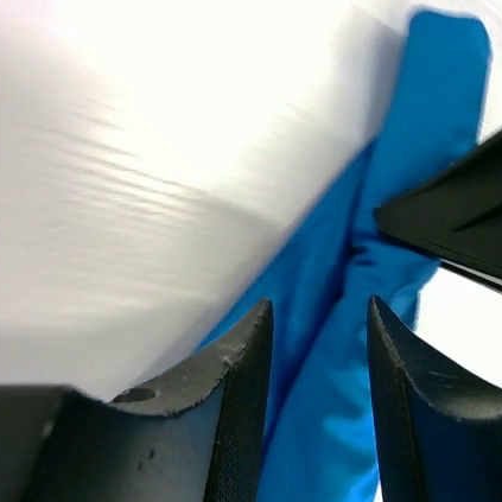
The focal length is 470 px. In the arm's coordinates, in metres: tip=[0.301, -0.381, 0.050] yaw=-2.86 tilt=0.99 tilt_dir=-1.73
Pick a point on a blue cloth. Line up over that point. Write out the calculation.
Blue cloth: at (411, 140)
Going straight down, the gripper lands at: (263, 293)
Error right in the picture ≈ 0.060 m
Error up in the picture ≈ 0.063 m
Picture right, in the arm's axes = (cos(yaw), sin(yaw)) = (cos(-2.86), sin(-2.86)) = (-0.961, -0.278)
Picture up, in the arm's axes = (-sin(yaw), cos(yaw)) = (0.278, -0.961)
Move = error right × picture right + error up × picture up = 0.060 × (-0.961, -0.278) + 0.063 × (0.278, -0.961) = (-0.040, -0.077) m
Goal = tip + move = (0.301, -0.381) + (-0.040, -0.077) = (0.261, -0.458) m
Distance to move = √((-0.040)² + (-0.077)²) = 0.087 m
Already lined up (within 0.02 m)? 0.087 ≥ 0.02, so no
